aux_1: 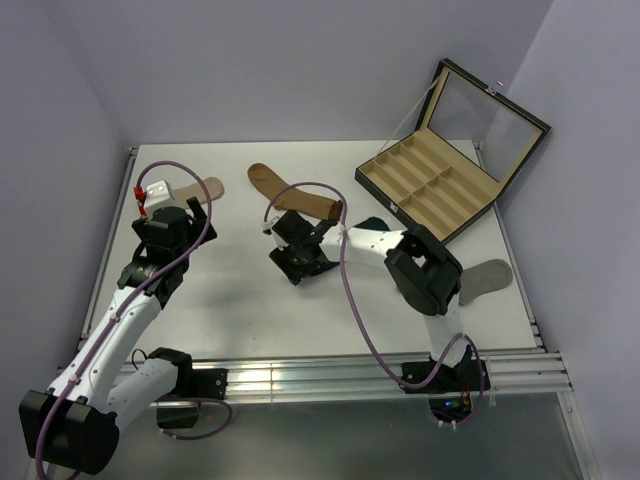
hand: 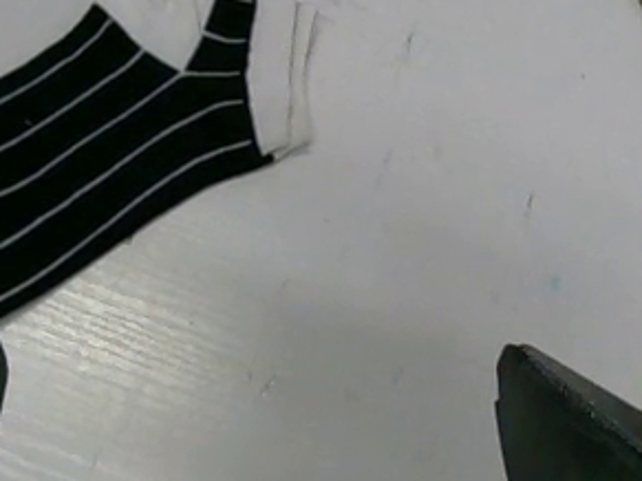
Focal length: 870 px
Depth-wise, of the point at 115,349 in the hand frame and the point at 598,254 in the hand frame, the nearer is the point at 115,349 in the hand frame.
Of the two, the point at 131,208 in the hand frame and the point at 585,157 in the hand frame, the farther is the point at 585,157 in the hand frame.
